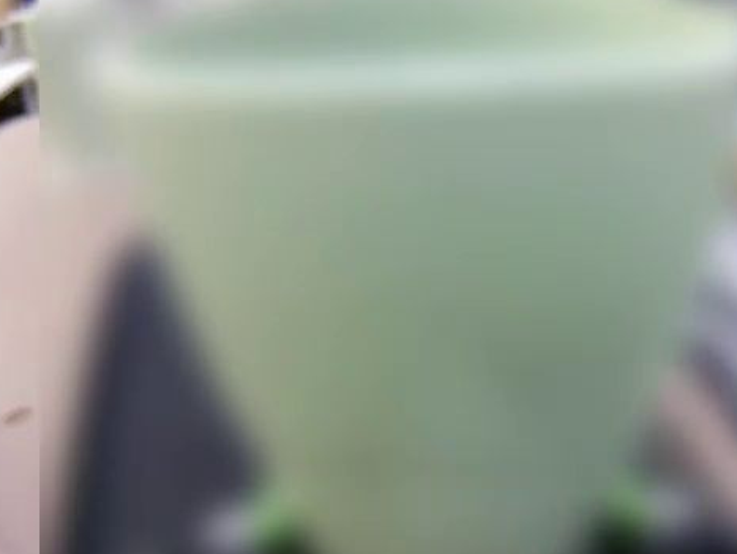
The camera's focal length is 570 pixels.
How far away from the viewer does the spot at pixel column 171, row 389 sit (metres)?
Roughly 0.273 metres from the viewpoint.
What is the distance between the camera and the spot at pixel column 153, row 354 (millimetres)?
I'd estimate 294 millimetres.
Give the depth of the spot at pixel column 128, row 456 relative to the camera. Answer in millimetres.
It's about 238 millimetres away.
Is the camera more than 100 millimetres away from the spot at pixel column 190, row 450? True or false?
True
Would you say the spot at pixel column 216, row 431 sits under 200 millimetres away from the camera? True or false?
False
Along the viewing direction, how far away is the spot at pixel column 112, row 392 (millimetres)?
Maybe 270 millimetres.
